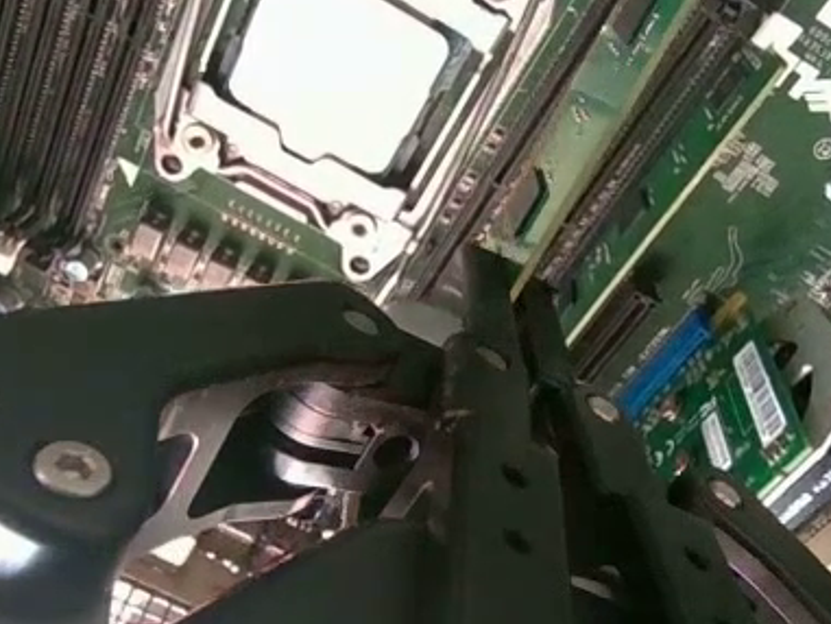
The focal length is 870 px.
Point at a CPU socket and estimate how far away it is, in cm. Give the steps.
Position in the image: (356, 42)
Endpoints: (189, 8), (494, 115)
Apparent size = √((494 - 189)² + (115 - 8)²) = 323 px
Actual size ≈ 7.6 cm
Depth = focal length · actual size / apparent size = 870 · 7.6 / 323 = 20.5 cm
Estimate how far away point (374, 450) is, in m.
0.117
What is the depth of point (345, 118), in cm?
20.9
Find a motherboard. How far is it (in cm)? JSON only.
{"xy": [797, 201], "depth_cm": 21.5}
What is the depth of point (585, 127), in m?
0.209
